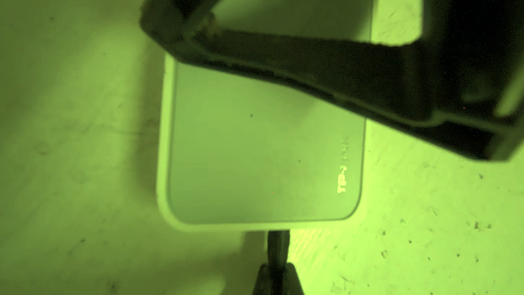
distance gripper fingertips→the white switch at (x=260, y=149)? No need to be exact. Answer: approx. 5 cm
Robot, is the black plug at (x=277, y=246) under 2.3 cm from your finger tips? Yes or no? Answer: yes
